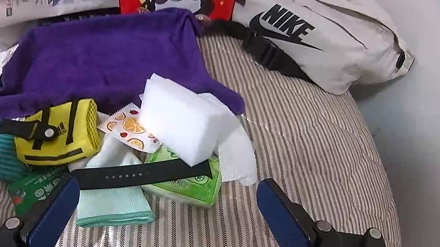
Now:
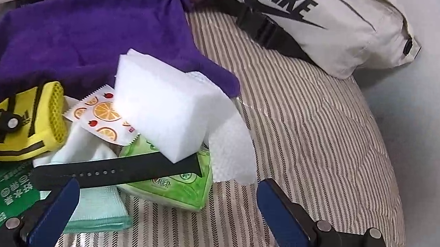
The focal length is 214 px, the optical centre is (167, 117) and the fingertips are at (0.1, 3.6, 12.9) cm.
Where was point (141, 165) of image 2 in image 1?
[162, 169]
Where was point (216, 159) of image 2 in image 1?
[224, 164]
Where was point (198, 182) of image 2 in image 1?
[210, 183]
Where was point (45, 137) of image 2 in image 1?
[83, 145]
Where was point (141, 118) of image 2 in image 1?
[163, 131]
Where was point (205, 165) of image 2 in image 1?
[215, 170]
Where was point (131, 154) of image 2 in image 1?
[155, 160]
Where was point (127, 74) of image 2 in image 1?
[152, 96]
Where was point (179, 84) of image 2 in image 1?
[194, 105]
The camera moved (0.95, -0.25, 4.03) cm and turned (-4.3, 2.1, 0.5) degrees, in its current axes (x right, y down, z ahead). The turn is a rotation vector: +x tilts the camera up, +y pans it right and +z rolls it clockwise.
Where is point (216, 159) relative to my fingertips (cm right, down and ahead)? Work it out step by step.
In image 1: (224, 164)
Lens distortion: small
Without the rotation = (224, 164) rotated by (4.3, -2.1, -0.5) degrees = (215, 147)
Parallax in y = 147 - 159 = -12 px
Pixels from centre = 147 - 117 = 30 px
Depth = (focal length × move down - pixels from centre × move ahead) / parallax = (214 × (-0.25) - 30 × 4.03) / (-12) = (-53.5 - 120.9) / (-12) = -174.4 / (-12) = 14.5 cm
Right of the camera = (x - centre x) × depth / focal length = (216 - 167) × 14.5 / 214 = 3.3 cm
Down from the camera = (y - centre y) × depth / focal length = (159 - 117) × 14.5 / 214 = 2.8 cm
From the fingertips = (right, down, depth) - fingertips = (3.3, 2.8, 14.5) - (0.1, 3.6, 12.9) = (3.2, -0.8, 1.6) cm
Would closing now pinch that exact spot? no
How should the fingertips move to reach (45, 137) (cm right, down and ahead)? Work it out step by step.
In image 1: (83, 145)
Lens distortion: too large to triangulate
Depth ≈ 14.6 cm
Right of the camera ≈ -9.4 cm
Down from the camera ≈ 1.5 cm
From the fingertips = (right, down, depth) - fingertips = (-9.4, 1.5, 14.6) - (0.1, 3.6, 12.9) = (-9.5, -2.1, 1.7) cm
Would closing now pinch that exact spot? no
